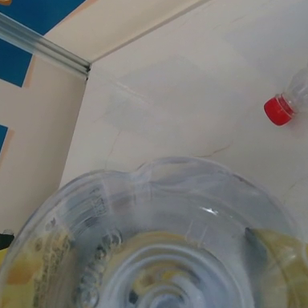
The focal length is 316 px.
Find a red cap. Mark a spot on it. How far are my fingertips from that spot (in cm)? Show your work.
Where the fingertips would meet: at (169, 244), depth ≈ 9.4 cm
Red cap: at (277, 109), depth ≈ 33.7 cm
Forward = object depth - fingertip depth = 33.7 - 9.4 = 24.3 cm
Right of the fingertips ≈ 11.9 cm
Down from the fingertips ≈ -5.7 cm
Total distance = √(forward² + right² + down²) = √(24.3² + 11.9² + (-5.7)²) = 27.7 cm
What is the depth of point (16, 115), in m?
0.772
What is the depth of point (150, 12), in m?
0.654
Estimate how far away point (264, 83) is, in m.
0.408
